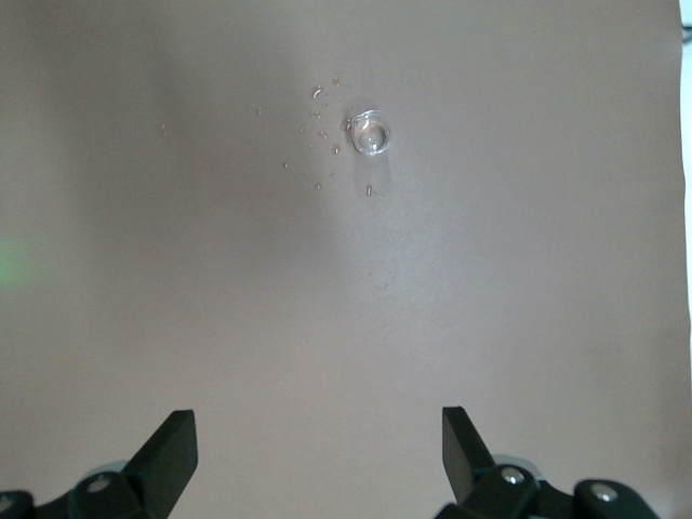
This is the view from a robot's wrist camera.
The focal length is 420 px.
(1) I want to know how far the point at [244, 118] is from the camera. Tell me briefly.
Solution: Maybe 55.4 centimetres.
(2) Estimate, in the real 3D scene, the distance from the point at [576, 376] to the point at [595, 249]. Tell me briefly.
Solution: It comes to 19.2 centimetres.
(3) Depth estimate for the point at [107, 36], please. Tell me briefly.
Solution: I'd estimate 54.0 centimetres.
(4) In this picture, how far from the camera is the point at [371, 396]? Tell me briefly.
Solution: The camera is 62.3 centimetres from the point at [371, 396].
